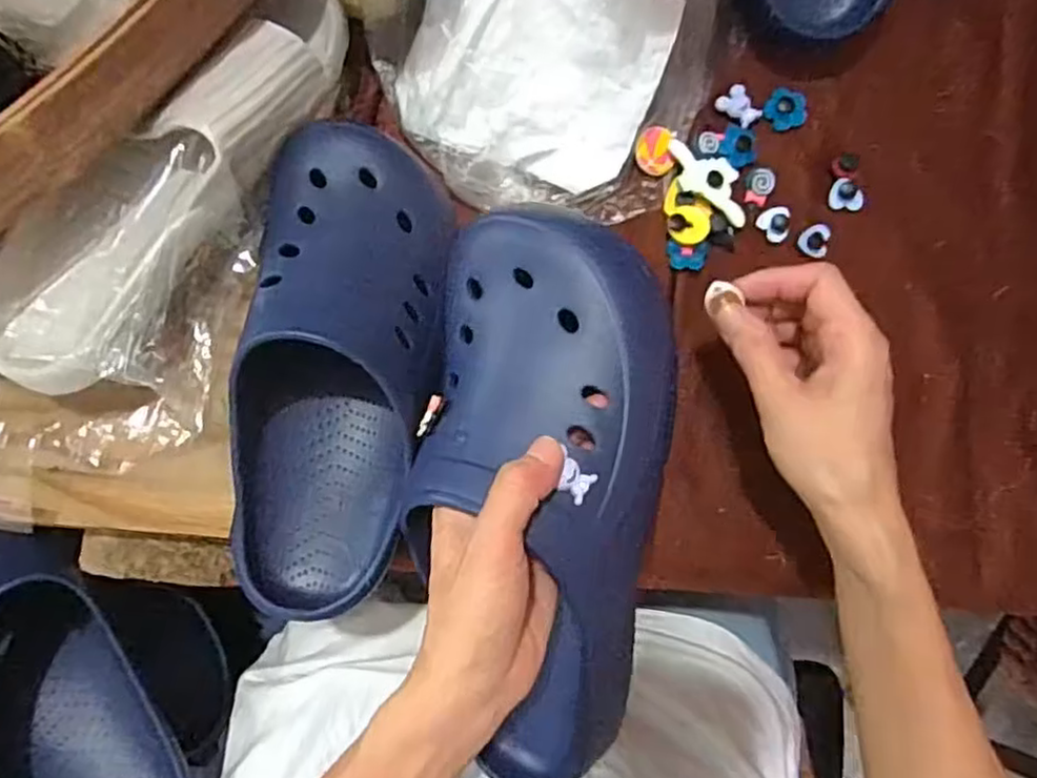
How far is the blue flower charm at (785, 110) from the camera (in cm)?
43.9
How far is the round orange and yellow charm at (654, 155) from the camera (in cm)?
42.7
